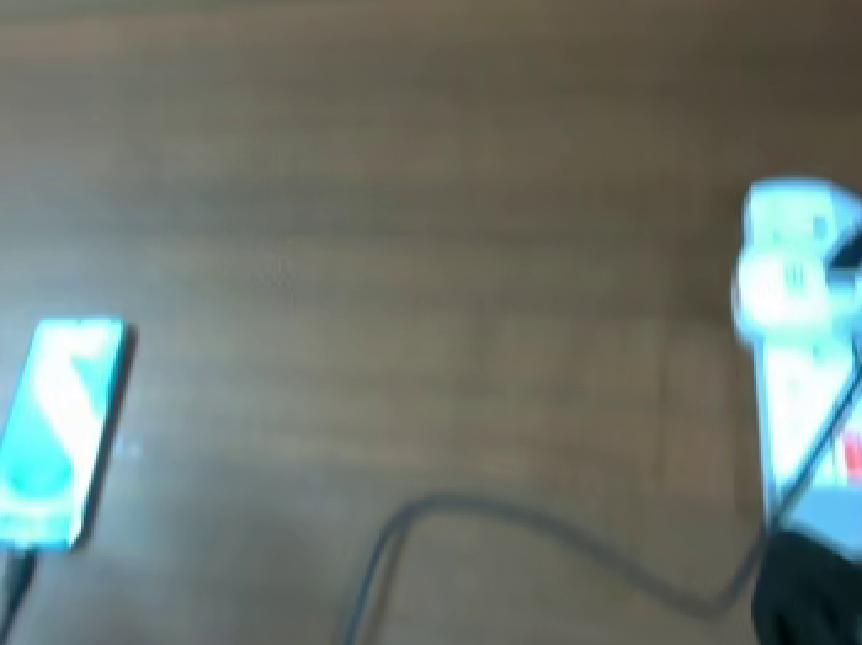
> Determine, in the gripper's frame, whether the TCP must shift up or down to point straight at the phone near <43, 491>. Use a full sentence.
In the gripper's own frame, pointing straight at the phone near <43, 491> requires the gripper to move down.
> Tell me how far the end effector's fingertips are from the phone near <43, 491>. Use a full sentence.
The distance separating the phone near <43, 491> from the fingertips is 44.6 cm.
